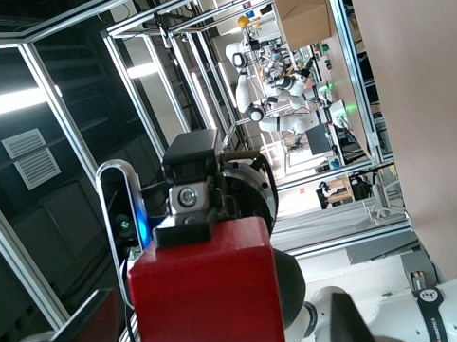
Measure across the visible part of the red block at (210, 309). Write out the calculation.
True span ≈ 6.3 cm
Edge pixels: (139, 322), (279, 297)
Apparent span = √((279 − 139)² + (322 − 297)²) = 142 px
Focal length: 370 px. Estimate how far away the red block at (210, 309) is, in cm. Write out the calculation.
Depth = focal length × true span ÷ apparent span = 370 × 6.3 ÷ 142 = 16.4 cm
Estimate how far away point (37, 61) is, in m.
1.34
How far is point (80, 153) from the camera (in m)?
1.43
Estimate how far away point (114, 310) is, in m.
0.15
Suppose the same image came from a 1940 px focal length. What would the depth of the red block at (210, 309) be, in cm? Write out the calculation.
Depth = focal length × true span ÷ apparent span = 1940 × 6.3 ÷ 142 = 86.1 cm
